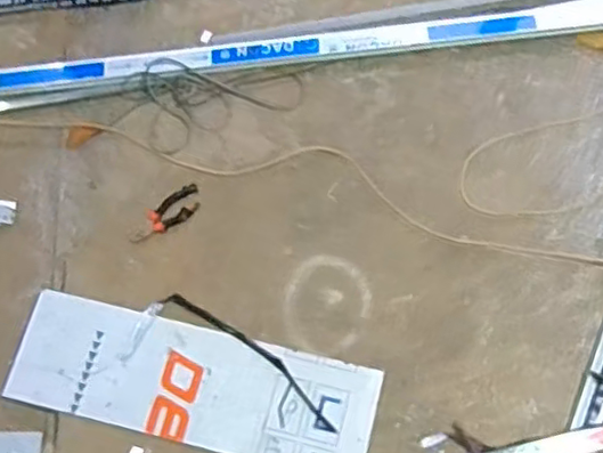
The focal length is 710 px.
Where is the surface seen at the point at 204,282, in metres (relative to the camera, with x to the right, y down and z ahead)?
(-0.203, 0.119, 1.499)

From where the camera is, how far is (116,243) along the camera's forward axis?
155.2cm

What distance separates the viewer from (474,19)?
1690 millimetres

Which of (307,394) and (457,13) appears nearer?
(307,394)

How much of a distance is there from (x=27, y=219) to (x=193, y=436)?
62.4 cm

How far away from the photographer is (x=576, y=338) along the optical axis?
139.4 cm

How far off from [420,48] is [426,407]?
0.832 meters

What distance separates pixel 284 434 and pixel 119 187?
2.196 feet

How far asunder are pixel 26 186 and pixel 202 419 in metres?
0.683

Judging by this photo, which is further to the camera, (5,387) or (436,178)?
(436,178)

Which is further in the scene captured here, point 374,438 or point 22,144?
point 22,144

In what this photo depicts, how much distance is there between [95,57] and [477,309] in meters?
1.087

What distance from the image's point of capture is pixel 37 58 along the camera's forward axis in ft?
5.824

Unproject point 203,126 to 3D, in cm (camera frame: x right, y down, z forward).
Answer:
(-22.1, -22.5, 164.1)

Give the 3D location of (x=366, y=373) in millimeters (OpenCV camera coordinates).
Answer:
(130, 294, 1396)

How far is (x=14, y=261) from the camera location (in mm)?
1568

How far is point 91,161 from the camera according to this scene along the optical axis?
65.44 inches

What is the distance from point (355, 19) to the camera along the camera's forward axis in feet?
5.700

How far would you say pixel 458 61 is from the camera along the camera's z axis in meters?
1.672

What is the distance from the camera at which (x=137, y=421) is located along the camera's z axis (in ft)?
4.525

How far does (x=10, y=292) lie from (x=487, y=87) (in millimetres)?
1149
